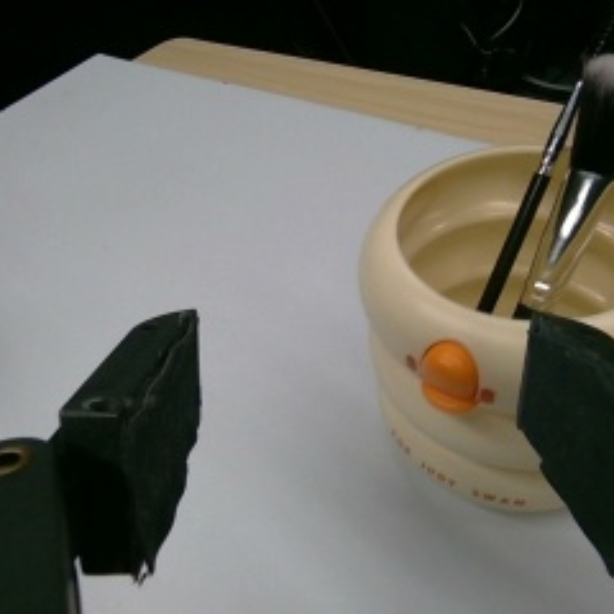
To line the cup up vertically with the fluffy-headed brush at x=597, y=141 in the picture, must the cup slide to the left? no
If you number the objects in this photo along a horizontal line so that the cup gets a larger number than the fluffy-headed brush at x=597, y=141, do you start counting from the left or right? right
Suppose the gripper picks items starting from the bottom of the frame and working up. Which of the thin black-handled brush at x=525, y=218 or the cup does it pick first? the cup
